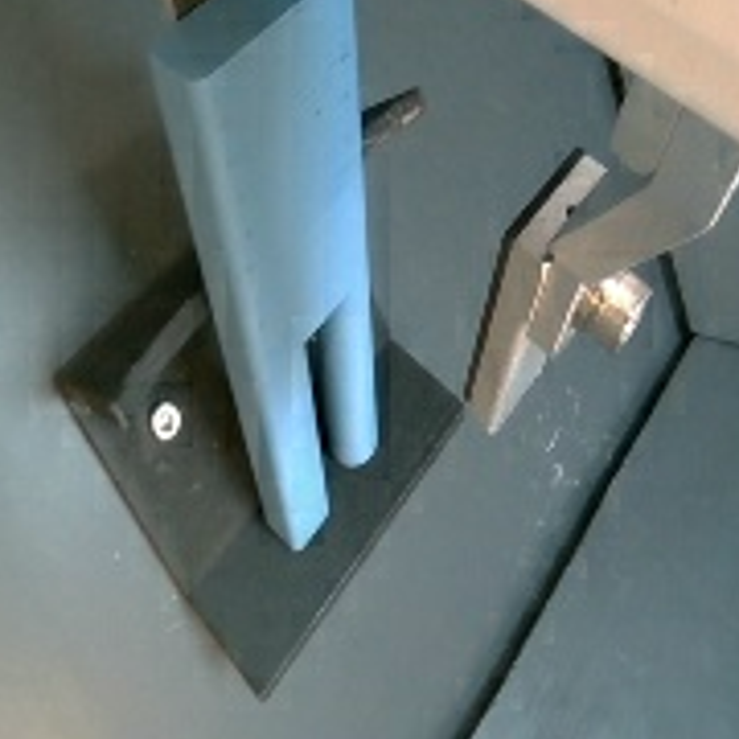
Query: Is the camera closer to the point at <482, 724> than to the fixture at <227, 502>?
Result: Nope.
Query: How distant is the fixture at <227, 502> from the point at <568, 679>? Round it.
Result: 8 inches.
Query: Based on this photo, what's the distance between the point at <334, 539> and the point at <482, 724>? Round it.
Result: 5 inches.
